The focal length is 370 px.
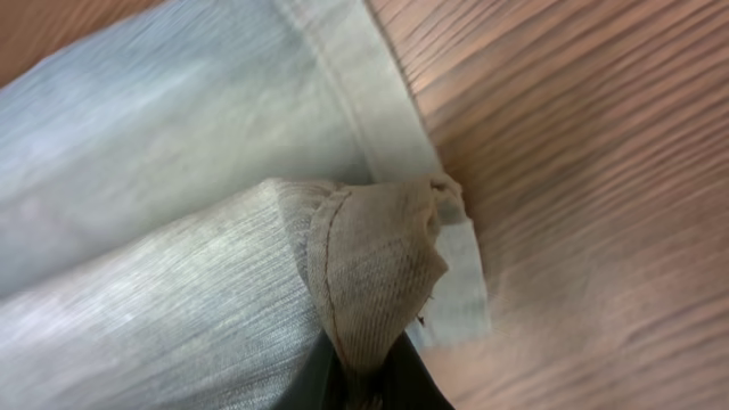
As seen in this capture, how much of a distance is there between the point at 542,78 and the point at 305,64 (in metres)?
0.11

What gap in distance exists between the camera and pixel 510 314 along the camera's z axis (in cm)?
20.3

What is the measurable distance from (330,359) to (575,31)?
16.9cm

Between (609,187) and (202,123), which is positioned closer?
(609,187)

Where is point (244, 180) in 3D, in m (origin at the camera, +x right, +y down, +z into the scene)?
(-0.067, -0.013, 0.211)

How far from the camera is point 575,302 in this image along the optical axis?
19.3 cm

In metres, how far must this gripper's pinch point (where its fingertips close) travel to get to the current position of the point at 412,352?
0.03

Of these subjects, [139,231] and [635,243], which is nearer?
[635,243]

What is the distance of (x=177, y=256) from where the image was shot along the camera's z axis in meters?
0.23

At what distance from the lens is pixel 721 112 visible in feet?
0.51

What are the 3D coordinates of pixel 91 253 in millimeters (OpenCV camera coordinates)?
(-189, 35, 257)

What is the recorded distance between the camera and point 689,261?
174 mm

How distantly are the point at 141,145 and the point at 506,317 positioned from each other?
0.23m

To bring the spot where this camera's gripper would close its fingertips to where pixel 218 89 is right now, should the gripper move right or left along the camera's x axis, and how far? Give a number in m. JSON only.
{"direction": "left", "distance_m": 0.077}

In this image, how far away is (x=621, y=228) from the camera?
0.18 m

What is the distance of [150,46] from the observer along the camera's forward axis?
0.20 metres

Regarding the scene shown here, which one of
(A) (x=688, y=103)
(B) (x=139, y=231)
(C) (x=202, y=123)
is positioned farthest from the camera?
(B) (x=139, y=231)

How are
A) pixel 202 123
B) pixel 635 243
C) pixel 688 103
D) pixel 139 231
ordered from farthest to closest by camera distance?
pixel 139 231 → pixel 202 123 → pixel 635 243 → pixel 688 103

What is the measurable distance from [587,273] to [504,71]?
110 mm

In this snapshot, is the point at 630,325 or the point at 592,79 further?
the point at 630,325

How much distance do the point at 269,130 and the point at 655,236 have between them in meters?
0.20

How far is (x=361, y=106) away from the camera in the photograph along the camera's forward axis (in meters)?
0.19

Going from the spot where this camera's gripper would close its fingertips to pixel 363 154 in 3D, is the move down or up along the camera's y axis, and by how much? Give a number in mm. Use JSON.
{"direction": "up", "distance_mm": 61}

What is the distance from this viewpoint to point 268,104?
0.642 feet

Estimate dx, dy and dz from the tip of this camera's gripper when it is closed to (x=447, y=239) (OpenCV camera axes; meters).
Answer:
(0.045, -0.016, 0.098)

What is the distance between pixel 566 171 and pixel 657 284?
7.3 cm

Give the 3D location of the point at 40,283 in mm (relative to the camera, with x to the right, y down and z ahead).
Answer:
(-242, 60, 276)
